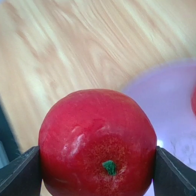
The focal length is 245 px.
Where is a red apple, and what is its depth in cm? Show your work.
Pixel: (99, 158)
Edge pixels: (39, 151), (155, 151)
Size in pixels = 155 - 39 = 116 px
Actual size ≈ 5.9 cm
Depth = focal length · actual size / size in pixels = 245 · 5.9 / 116 = 12.5 cm
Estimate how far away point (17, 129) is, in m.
0.367
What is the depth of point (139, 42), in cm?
33.7
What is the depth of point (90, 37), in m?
0.364
